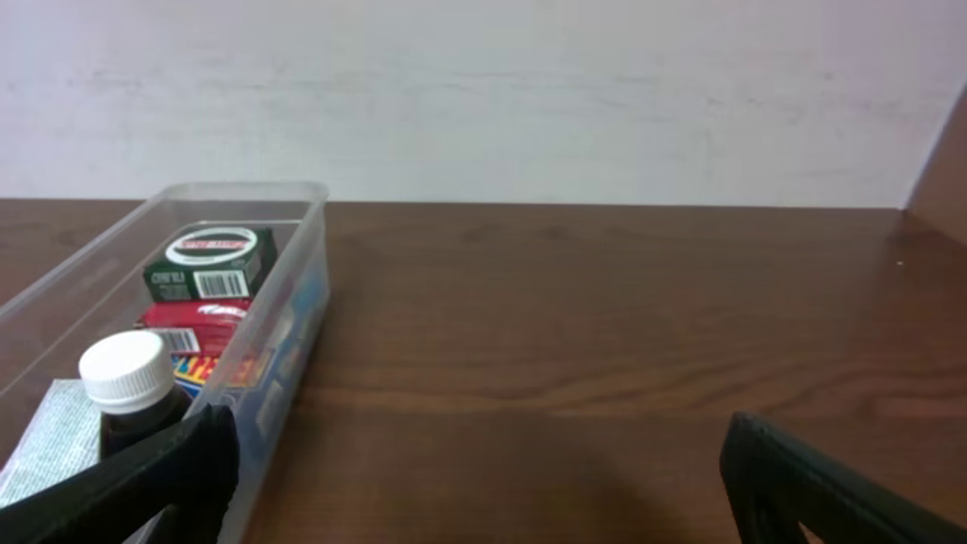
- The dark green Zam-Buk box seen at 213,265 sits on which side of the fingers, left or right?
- Going by the photo, left.
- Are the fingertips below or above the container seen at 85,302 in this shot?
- In the shot, the fingertips are below the container seen at 85,302.
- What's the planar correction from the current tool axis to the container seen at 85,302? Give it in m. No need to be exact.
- Go 0.24 m left and 0.07 m down.
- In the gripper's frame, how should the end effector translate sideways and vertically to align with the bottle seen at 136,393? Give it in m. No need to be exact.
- It's 0.13 m left and 0.05 m down in the gripper's frame.
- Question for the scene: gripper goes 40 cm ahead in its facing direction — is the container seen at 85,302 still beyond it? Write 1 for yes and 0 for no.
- 0
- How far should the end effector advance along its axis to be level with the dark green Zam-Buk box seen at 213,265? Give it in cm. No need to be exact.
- I'd say 20 cm.
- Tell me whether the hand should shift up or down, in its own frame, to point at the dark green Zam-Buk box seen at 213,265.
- Move the gripper down.
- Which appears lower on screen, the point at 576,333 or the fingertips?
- In the photo, the fingertips appear lower than the point at 576,333.
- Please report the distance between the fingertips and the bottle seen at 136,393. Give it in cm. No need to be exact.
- Looks like 16 cm.
